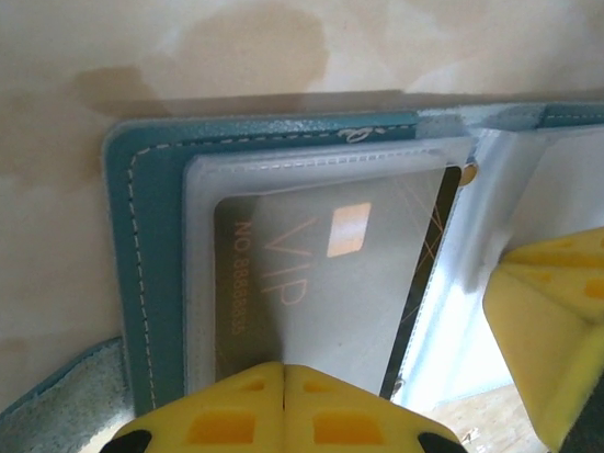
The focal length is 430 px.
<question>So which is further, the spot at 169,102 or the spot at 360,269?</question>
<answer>the spot at 360,269</answer>
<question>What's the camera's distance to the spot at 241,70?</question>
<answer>6.7 cm</answer>
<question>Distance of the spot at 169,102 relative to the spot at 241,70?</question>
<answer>1.2 cm</answer>
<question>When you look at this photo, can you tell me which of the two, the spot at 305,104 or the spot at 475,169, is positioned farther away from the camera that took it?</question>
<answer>the spot at 475,169</answer>
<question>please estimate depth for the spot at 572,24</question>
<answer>10.2 cm</answer>
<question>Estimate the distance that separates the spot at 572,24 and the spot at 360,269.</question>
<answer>7.5 cm</answer>
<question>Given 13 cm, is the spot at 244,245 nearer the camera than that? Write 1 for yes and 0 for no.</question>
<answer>1</answer>
